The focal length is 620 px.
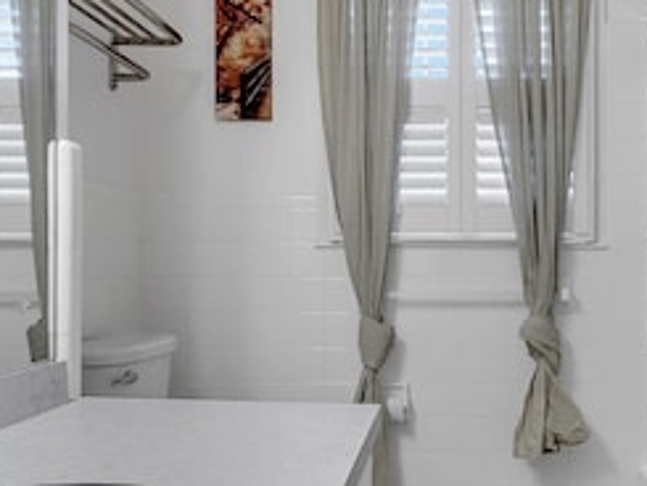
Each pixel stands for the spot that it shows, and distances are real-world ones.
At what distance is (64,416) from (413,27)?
4.80 feet

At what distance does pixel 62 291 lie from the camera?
1.40 m

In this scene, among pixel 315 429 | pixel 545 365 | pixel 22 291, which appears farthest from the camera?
pixel 545 365

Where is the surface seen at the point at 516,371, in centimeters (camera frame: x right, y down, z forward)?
(65, 42, 196)

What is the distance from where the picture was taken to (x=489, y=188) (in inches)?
77.7

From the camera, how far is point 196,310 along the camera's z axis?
218cm

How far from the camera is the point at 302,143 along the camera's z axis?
83.2 inches

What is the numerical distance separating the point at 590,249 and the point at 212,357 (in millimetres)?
1301

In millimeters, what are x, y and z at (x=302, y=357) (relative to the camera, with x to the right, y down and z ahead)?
(-41, 381, 2098)

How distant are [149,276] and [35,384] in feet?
3.09

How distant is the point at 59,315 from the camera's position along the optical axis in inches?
54.9

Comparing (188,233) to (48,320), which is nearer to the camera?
(48,320)

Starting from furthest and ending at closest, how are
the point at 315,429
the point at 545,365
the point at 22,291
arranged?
the point at 545,365, the point at 22,291, the point at 315,429

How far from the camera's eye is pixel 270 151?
2138 millimetres

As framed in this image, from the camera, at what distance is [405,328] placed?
6.67 feet

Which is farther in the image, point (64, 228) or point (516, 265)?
point (516, 265)

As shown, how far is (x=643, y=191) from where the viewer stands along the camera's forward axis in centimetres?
191

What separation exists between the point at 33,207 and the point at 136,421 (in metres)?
0.45

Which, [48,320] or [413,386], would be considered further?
[413,386]

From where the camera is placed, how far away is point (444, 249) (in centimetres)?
201

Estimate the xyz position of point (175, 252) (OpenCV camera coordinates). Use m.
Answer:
(-0.45, 0.03, 2.20)

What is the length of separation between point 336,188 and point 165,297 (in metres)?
0.68

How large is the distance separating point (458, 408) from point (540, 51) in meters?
1.19
